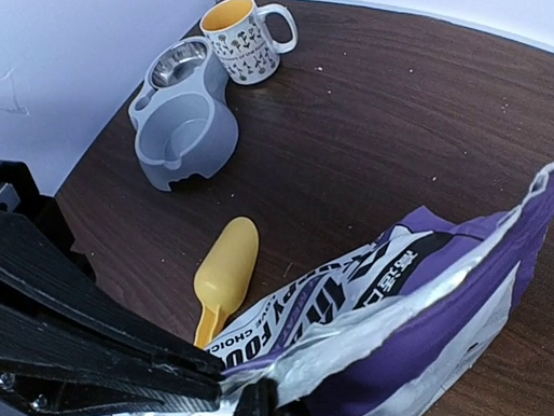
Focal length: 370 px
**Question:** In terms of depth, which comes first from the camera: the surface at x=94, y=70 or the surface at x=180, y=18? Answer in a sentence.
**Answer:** The surface at x=94, y=70 is nearer.

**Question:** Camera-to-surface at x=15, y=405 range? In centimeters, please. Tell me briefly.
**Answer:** Maybe 8.8 cm.

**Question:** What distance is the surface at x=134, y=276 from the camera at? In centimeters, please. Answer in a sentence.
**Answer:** I'd say 46.8 cm.

